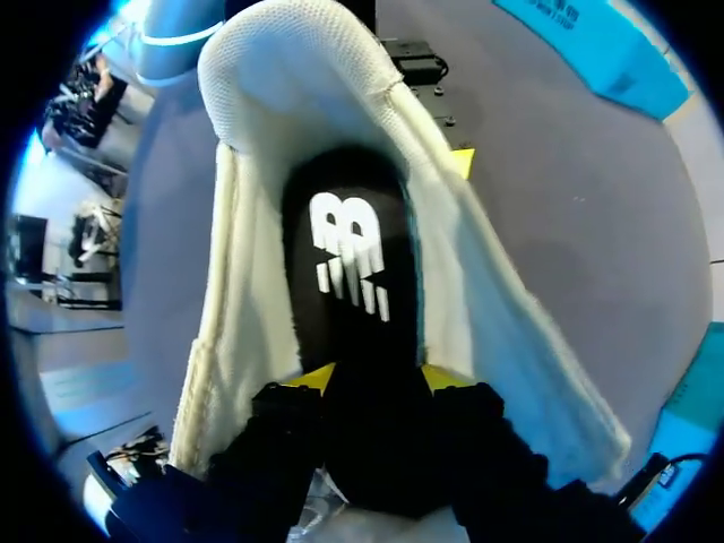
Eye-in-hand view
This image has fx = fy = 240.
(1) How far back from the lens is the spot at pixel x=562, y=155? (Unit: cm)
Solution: 12.7 cm
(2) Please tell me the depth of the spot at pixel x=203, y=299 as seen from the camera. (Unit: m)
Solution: 0.150 m
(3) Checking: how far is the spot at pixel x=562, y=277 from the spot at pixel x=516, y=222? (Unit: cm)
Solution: 5.1 cm
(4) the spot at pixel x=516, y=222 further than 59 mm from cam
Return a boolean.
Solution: true
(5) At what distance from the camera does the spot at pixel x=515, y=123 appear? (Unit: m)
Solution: 0.132 m
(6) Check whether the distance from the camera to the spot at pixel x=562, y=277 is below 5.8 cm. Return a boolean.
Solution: false
